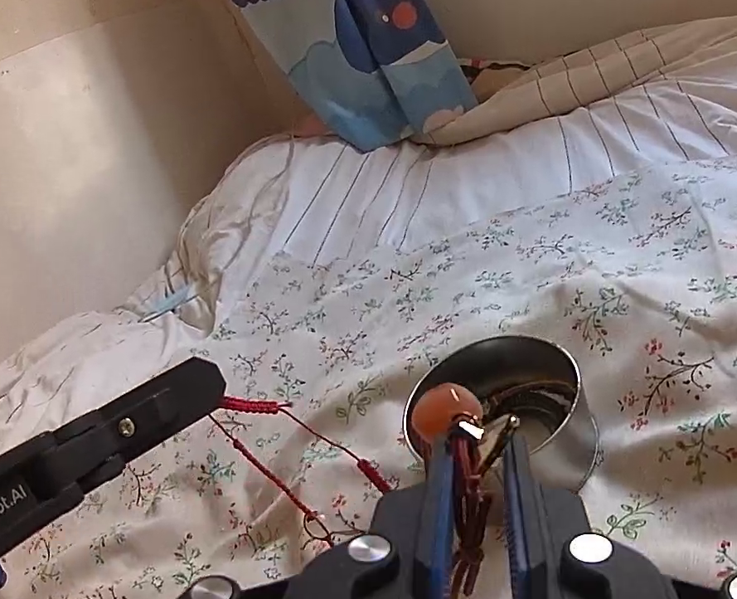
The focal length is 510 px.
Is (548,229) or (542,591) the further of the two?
(548,229)

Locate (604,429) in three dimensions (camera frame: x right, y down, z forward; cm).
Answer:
(12.9, 7.2, 25.3)

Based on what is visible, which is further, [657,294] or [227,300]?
[227,300]

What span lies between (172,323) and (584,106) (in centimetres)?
72.2

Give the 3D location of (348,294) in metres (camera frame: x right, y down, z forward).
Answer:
(-0.022, -0.006, 0.560)

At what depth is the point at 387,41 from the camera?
91.1 centimetres

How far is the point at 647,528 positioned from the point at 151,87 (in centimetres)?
118.6

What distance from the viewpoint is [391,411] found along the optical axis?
34.8 centimetres

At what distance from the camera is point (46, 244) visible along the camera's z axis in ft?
2.59

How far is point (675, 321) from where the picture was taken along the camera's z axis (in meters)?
0.25

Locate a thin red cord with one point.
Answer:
(256,406)

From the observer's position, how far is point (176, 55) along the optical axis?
107.3 centimetres

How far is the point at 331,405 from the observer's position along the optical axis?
1.231 ft

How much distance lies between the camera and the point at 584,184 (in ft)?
1.76

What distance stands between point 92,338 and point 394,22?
768 millimetres

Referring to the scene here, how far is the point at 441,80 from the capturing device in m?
0.91

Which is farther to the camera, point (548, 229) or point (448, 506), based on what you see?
point (548, 229)

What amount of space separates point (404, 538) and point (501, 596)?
15.3 centimetres
